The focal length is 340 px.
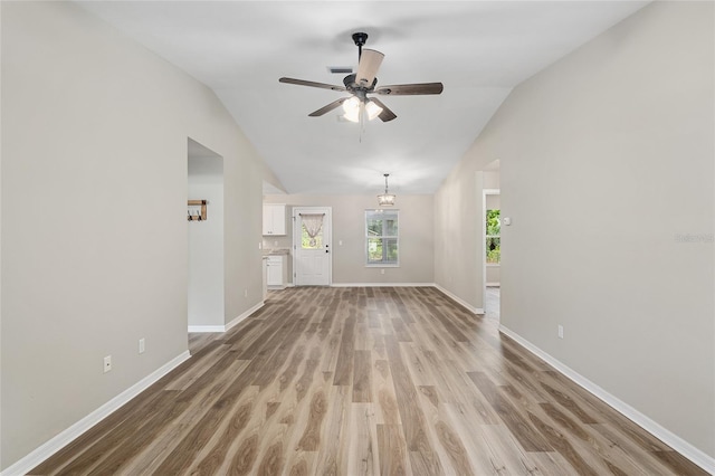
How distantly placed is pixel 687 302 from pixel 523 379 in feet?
4.61

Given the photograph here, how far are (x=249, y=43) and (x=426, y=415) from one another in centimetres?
326

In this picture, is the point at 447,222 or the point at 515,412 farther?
the point at 447,222

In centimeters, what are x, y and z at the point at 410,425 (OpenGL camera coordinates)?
(35, -125, -230)

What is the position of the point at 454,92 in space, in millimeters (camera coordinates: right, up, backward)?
(1212, 1829, -4324)

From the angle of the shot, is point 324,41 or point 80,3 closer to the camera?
point 80,3

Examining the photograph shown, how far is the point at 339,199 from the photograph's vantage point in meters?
8.91

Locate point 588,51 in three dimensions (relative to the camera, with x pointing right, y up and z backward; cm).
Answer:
(193, 156, -288)

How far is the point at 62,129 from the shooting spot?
7.04 feet

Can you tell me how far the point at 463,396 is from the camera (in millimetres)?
2727

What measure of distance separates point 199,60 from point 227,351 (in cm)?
299

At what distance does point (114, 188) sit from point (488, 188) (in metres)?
5.17

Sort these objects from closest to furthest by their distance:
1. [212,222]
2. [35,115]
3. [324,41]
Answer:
[35,115], [324,41], [212,222]

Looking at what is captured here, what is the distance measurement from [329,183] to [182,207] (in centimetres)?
465

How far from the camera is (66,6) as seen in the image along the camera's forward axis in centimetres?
222

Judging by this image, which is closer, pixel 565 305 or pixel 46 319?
pixel 46 319

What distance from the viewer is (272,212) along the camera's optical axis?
8.94 m

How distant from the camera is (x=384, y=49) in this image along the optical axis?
310 centimetres

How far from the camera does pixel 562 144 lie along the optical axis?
3242 millimetres

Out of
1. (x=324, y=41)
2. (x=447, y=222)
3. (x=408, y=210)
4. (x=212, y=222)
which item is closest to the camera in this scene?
(x=324, y=41)

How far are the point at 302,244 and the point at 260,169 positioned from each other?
124 inches

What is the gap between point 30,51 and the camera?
6.44 ft

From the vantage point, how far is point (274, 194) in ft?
29.3
